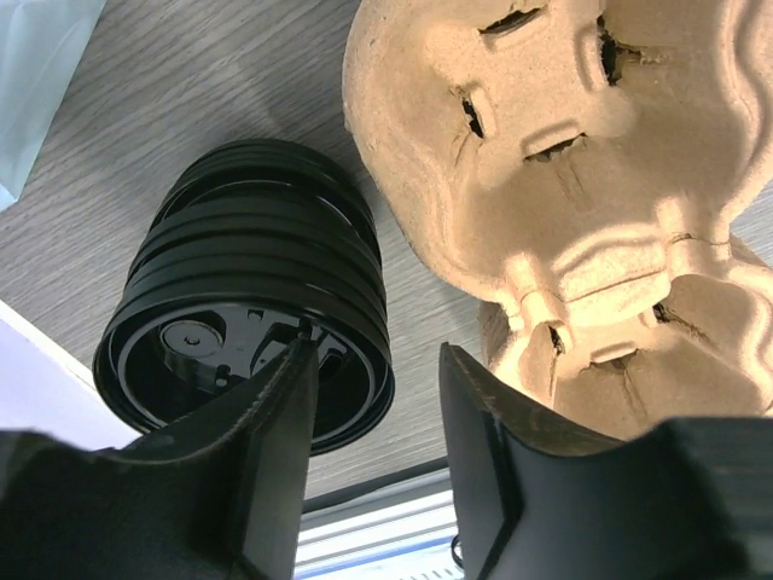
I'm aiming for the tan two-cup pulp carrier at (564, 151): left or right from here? Right
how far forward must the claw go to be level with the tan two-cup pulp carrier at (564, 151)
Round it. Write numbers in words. Two inches
